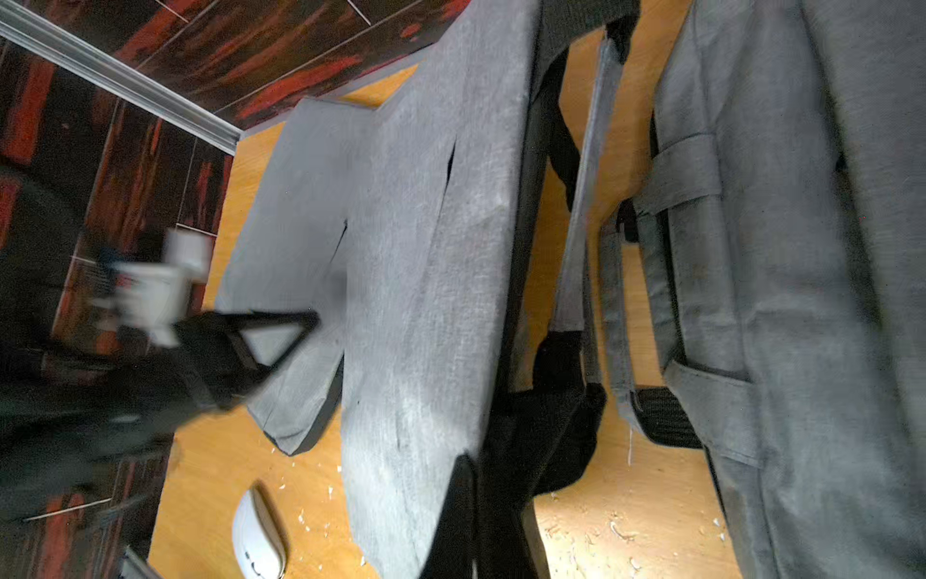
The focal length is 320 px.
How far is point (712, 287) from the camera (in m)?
0.19
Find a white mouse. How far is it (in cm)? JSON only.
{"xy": [255, 537], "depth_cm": 37.8}
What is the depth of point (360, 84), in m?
0.49
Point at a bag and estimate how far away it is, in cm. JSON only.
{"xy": [773, 220], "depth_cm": 17.0}
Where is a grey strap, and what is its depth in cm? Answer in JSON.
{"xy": [686, 172], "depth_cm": 20.8}
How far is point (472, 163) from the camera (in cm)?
12.6
